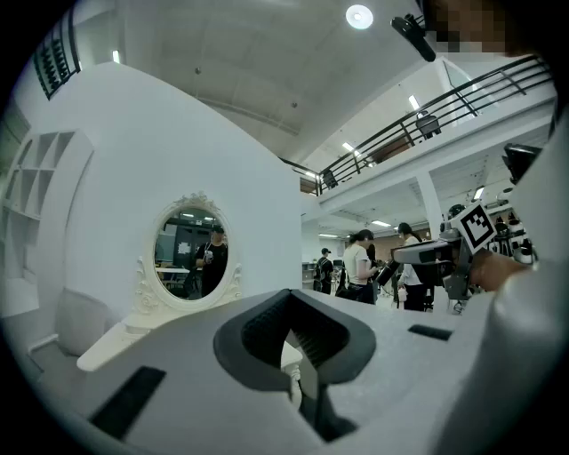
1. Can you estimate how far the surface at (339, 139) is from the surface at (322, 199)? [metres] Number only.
2.860
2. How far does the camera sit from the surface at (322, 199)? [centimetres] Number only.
351.8
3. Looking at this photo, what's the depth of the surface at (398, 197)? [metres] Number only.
2.690
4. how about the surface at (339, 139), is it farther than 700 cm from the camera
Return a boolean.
false
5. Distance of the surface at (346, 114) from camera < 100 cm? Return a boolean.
false
